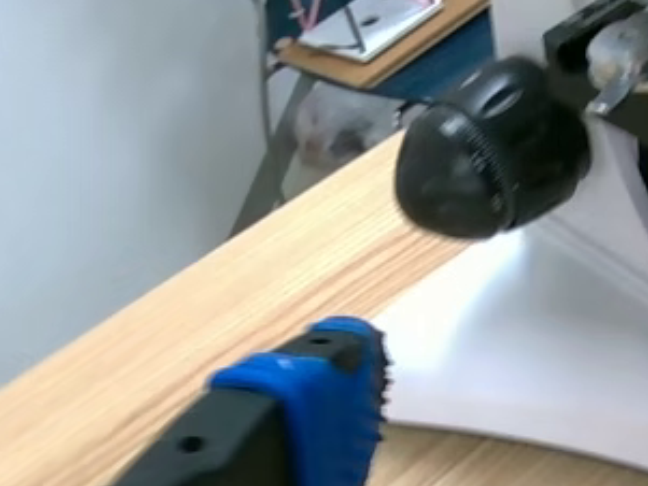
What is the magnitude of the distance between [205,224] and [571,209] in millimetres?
1253

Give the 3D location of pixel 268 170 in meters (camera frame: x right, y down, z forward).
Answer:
(-0.097, -0.128, 1.616)

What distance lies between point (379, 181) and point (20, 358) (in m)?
0.91

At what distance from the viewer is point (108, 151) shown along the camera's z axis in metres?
1.38

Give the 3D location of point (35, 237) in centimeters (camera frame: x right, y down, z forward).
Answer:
(-40.3, -0.3, 129.2)

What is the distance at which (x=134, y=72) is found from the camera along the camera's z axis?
1.40 metres

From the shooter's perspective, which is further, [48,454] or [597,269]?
[48,454]

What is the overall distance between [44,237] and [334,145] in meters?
0.68

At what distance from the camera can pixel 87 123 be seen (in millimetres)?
1348

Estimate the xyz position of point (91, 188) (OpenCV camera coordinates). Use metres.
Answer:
(-0.341, -0.077, 1.359)

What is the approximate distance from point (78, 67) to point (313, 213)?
920 millimetres

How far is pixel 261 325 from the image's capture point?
17.72 inches

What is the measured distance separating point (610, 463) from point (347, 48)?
3.183 ft

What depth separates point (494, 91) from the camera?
0.27 metres

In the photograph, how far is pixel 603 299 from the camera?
298 mm

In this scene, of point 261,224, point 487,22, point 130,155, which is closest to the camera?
point 261,224

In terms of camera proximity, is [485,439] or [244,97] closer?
[485,439]

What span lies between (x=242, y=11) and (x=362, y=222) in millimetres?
1128

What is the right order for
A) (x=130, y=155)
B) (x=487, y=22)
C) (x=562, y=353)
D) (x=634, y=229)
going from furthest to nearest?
(x=130, y=155), (x=487, y=22), (x=562, y=353), (x=634, y=229)

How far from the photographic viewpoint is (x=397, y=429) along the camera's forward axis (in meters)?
0.37

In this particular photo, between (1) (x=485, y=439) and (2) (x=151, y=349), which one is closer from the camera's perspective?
(1) (x=485, y=439)

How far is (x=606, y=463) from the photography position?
322 mm

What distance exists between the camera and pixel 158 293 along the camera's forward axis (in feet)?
1.63
